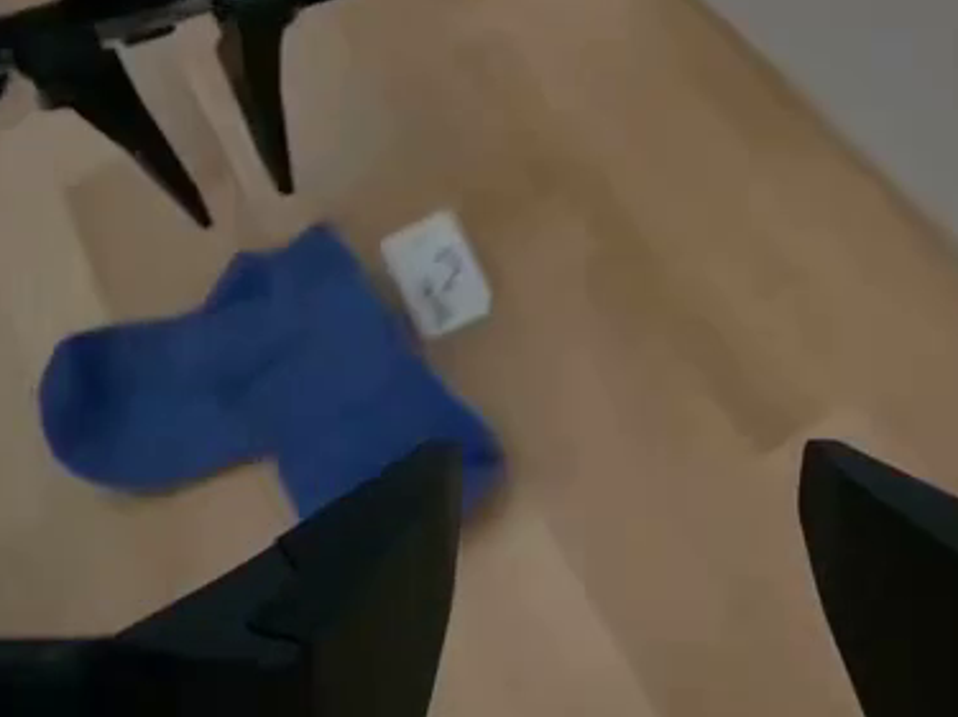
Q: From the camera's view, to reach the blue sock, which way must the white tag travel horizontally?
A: Left.
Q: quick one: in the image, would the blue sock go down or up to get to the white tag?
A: Up.
